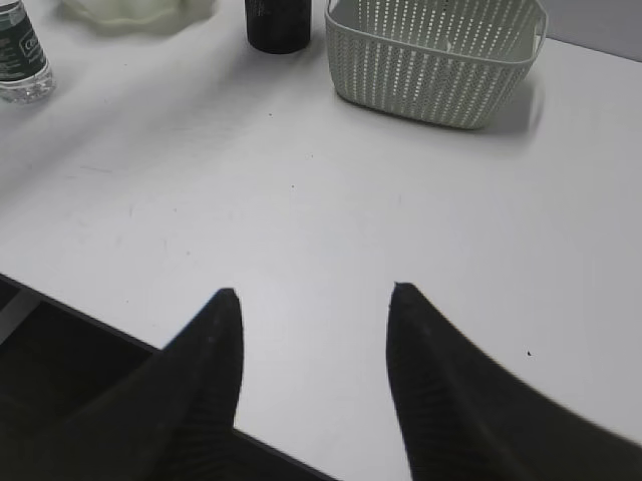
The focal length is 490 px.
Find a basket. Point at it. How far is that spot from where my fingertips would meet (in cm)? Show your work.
Where the fingertips would meet: at (318, 325), depth: about 12.1 cm
Basket: at (442, 62), depth: about 44.8 cm
Forward = object depth - fingertip depth = 44.8 - 12.1 = 32.7 cm
Right of the fingertips: about 11.0 cm
Down from the fingertips: about -17.0 cm
Straight-line distance = sqrt(forward^2 + right^2 + down^2) = sqrt(32.7^2 + 11.0^2 + (-17.0)^2) = 38.5 cm
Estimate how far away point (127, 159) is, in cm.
46.3
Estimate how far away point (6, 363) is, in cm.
112.3
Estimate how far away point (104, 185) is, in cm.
44.2
